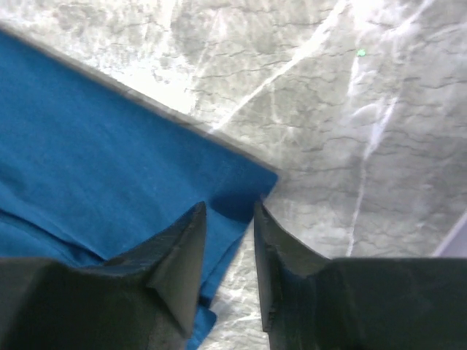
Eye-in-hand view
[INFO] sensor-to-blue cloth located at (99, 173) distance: 18.1 centimetres
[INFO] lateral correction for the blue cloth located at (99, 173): left
